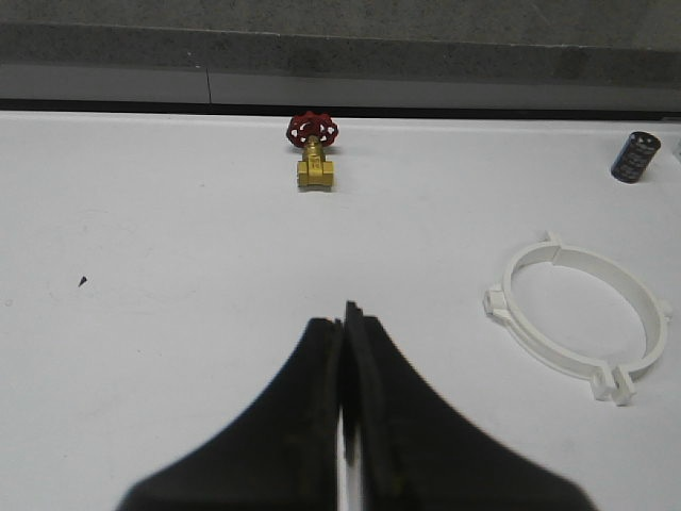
<question>Taking pixel <268, 220> as the closer one, how much farther is pixel <587, 97>? Round it.</question>
<answer>14 centimeters.</answer>
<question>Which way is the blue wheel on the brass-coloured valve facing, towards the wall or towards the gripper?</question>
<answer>The wheel on the valve is dark red, not blue, and it is at the end nearer the back of the table.</answer>
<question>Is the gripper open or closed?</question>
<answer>The gripper looks closed, with its fingers together.</answer>
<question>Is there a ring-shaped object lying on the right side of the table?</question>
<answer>Yes, a ring-shaped object is lying on the right side of the table.</answer>
<question>Is the drainage pipe clamps at pixel <580, 317> more than 80 centimeters from where the picture was taken? (yes/no)</question>
<answer>No.</answer>
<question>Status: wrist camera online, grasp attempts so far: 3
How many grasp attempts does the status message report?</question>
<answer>3 attempts</answer>
